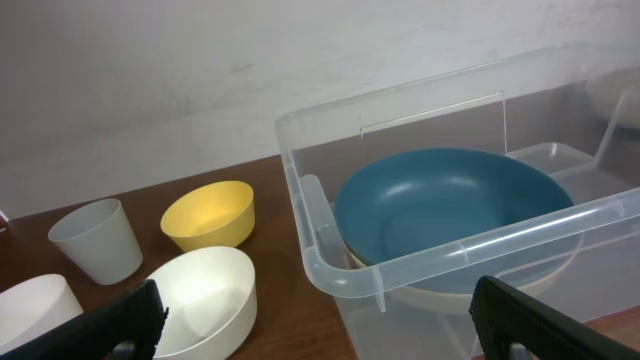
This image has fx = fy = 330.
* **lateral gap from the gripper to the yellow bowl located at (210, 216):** Left: 15.3 centimetres.
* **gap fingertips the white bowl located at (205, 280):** 28.1 centimetres.
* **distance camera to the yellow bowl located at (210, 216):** 44.7 centimetres.
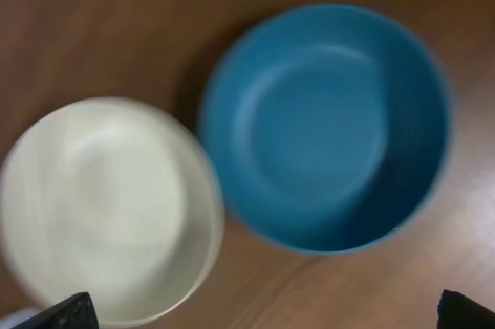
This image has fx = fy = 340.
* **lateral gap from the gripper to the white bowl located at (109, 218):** Left: 15.5 centimetres.
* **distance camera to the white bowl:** 34.8 centimetres.
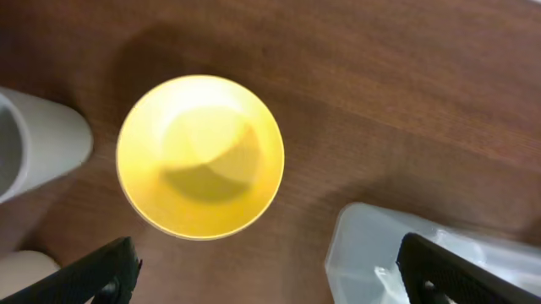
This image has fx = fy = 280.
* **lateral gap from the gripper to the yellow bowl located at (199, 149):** Left: 6.3 centimetres.
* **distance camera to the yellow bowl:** 24.3 centimetres.
